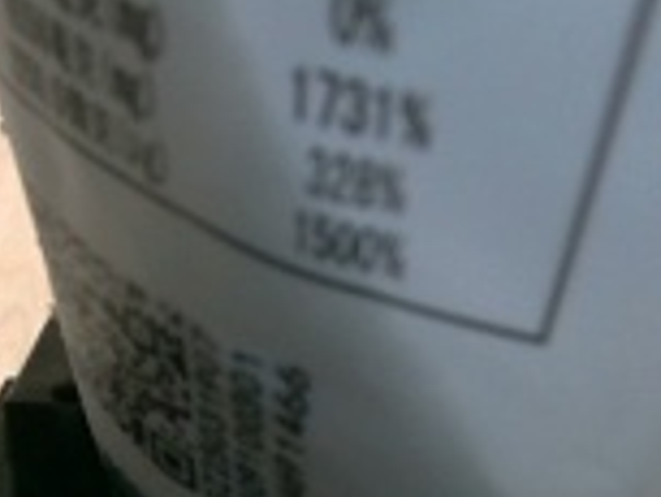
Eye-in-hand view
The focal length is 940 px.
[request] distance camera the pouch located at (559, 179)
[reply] approx. 47 mm
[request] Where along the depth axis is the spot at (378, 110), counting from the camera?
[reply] approx. 47 mm
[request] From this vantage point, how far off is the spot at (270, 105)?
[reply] approx. 48 mm
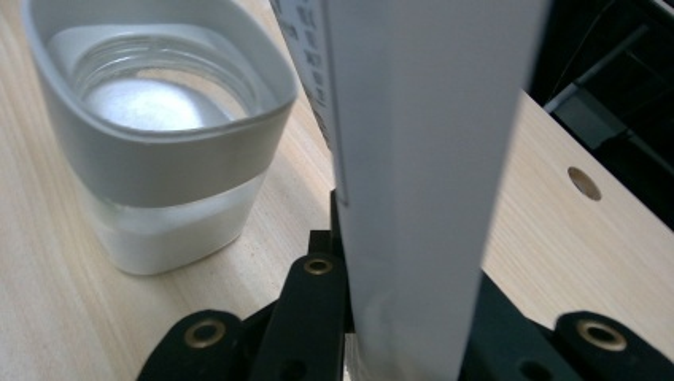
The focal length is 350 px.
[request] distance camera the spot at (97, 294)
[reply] approx. 154 mm
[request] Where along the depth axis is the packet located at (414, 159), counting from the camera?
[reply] approx. 46 mm
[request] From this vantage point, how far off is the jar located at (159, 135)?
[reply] approx. 91 mm
